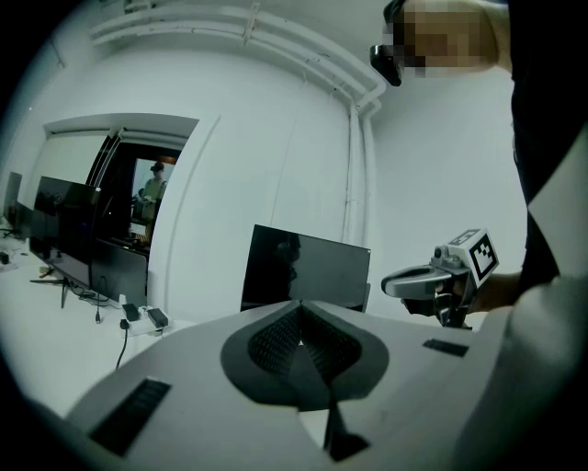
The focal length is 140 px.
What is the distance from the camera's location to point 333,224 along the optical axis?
0.922m

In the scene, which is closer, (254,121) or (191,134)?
(191,134)

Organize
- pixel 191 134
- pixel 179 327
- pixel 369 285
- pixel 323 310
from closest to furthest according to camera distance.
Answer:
pixel 323 310, pixel 179 327, pixel 191 134, pixel 369 285

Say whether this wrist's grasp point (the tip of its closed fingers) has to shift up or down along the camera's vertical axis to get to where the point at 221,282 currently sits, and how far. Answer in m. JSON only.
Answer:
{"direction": "down", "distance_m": 0.189}

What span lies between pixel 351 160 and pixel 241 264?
109.3 cm

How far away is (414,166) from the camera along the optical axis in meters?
0.873

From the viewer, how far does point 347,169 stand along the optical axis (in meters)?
1.030

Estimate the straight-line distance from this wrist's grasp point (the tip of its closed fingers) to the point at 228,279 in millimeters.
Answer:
647

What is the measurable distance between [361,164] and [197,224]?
132.7 centimetres

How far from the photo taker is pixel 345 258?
0.637 metres

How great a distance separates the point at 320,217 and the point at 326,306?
0.812 m

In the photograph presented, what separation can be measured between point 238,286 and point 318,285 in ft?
1.302

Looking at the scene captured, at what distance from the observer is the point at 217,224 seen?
63.3 cm

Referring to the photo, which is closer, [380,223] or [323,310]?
[323,310]

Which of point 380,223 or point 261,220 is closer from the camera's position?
point 261,220

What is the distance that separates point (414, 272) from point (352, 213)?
73.6 centimetres

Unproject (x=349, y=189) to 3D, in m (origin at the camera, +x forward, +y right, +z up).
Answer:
(0.958, 0.400, 0.325)

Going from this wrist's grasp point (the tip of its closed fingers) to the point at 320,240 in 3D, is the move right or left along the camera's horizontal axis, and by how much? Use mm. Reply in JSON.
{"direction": "right", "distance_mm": 100}

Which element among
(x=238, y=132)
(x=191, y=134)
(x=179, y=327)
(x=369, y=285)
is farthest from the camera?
(x=369, y=285)

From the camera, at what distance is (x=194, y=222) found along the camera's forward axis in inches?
23.13

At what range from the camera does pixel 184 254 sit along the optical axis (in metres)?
0.558

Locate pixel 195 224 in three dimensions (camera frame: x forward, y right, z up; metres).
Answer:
(0.589, -0.486, 0.049)

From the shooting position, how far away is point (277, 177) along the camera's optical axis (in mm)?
779

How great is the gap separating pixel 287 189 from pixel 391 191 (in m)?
0.892

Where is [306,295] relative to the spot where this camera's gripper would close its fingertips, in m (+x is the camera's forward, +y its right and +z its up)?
(0.441, 0.039, -0.205)

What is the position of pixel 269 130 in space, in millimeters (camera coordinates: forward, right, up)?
(776, -167, 680)

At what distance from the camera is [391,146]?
42.02 inches
